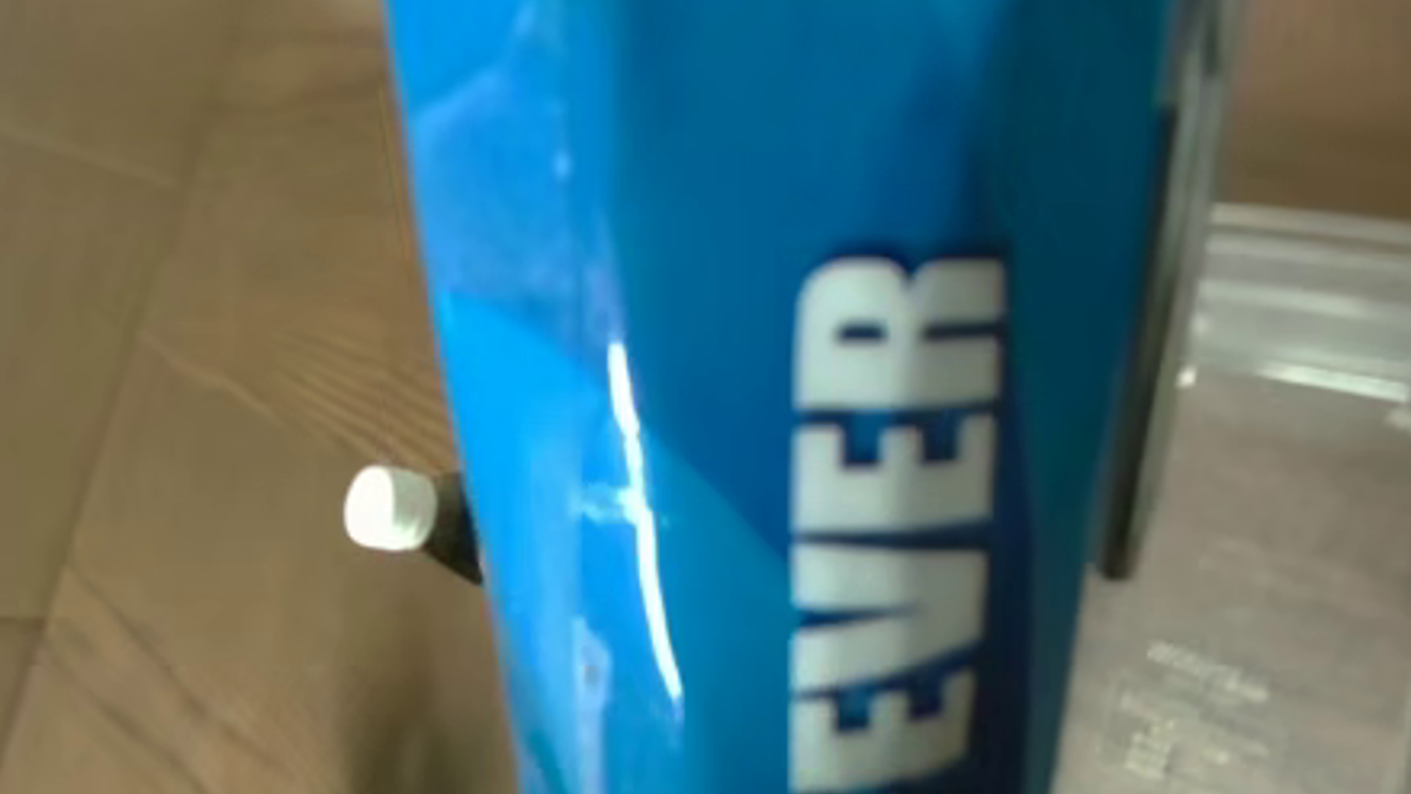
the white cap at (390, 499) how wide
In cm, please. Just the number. 3.4
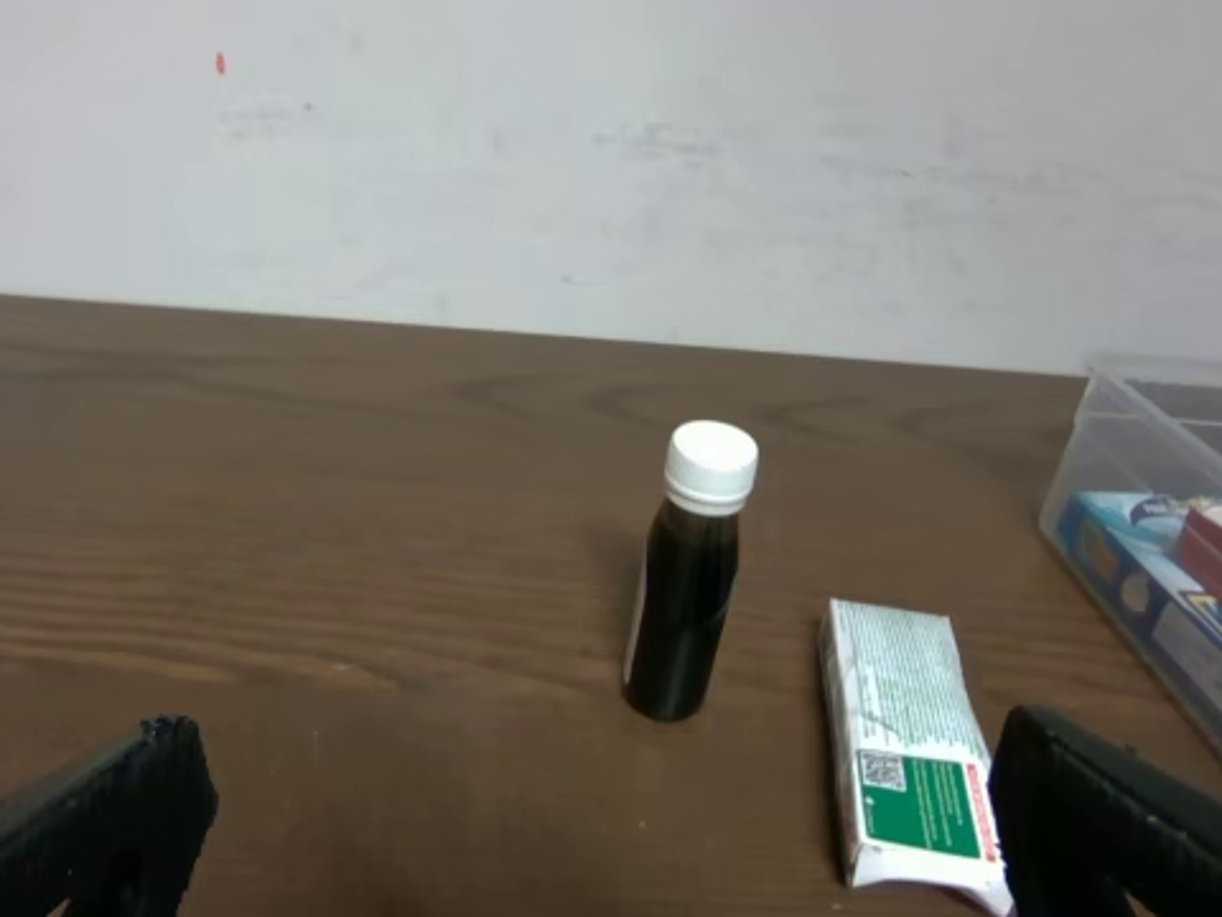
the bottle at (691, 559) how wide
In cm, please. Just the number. 3.2
